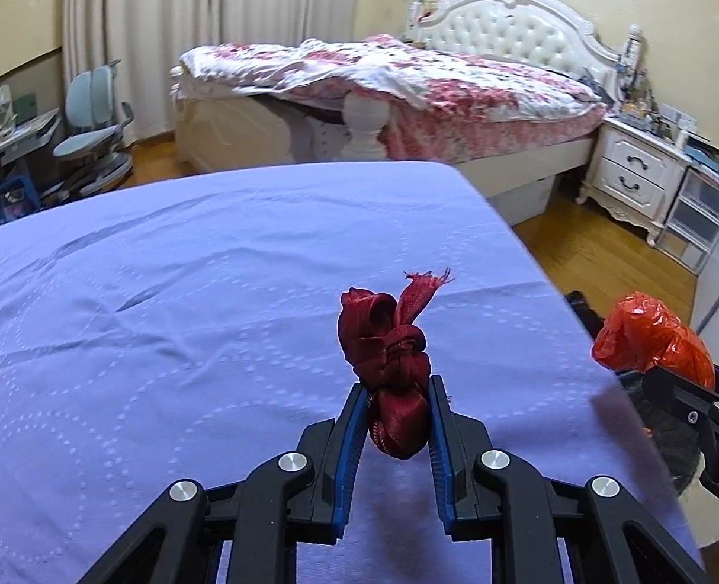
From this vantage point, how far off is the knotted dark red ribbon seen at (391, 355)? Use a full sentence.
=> The camera sees the knotted dark red ribbon seen at (391, 355) at a depth of 109 millimetres.
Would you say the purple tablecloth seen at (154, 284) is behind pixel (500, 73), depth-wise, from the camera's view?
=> No
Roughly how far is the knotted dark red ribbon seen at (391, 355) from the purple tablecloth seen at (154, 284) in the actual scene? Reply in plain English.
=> Straight-line distance, the knotted dark red ribbon seen at (391, 355) to the purple tablecloth seen at (154, 284): 223 millimetres.
